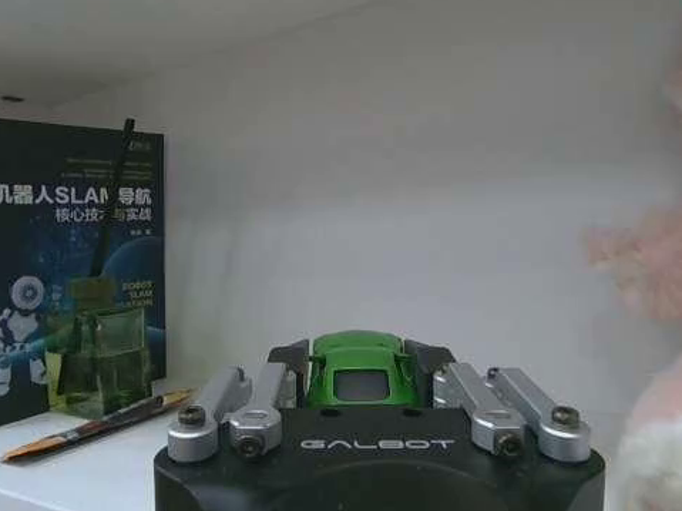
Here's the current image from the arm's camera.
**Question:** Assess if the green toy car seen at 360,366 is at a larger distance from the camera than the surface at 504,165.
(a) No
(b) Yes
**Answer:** a

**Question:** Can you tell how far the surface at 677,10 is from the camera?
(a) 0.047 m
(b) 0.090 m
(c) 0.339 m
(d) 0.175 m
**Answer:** c

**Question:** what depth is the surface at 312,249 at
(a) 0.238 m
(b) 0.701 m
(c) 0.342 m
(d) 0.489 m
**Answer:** d

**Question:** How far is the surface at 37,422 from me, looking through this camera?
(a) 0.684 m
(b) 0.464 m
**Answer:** b

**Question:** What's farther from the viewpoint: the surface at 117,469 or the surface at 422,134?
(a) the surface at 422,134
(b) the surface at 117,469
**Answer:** a

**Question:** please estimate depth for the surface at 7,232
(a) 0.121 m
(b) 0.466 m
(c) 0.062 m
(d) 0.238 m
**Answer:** b

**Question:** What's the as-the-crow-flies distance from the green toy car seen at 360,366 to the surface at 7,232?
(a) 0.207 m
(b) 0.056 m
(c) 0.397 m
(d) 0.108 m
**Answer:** c

